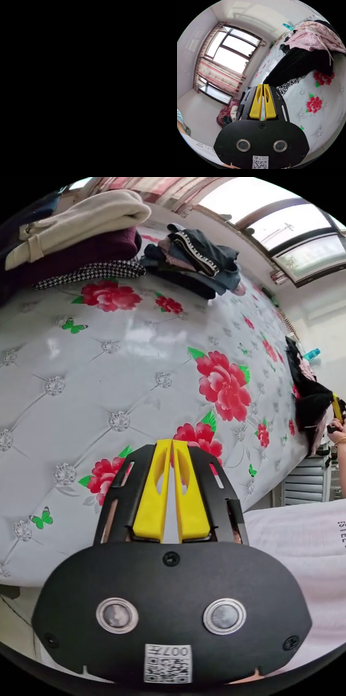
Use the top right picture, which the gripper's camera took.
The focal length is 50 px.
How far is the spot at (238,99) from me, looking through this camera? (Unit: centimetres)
Around 204.5 centimetres.

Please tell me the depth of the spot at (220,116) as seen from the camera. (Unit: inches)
Around 45.2 inches.

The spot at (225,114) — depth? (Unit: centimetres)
Around 127.3 centimetres.

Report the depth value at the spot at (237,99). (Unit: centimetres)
Around 203.6 centimetres.

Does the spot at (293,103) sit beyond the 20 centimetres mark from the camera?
Yes.

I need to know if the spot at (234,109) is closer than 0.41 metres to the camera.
No.

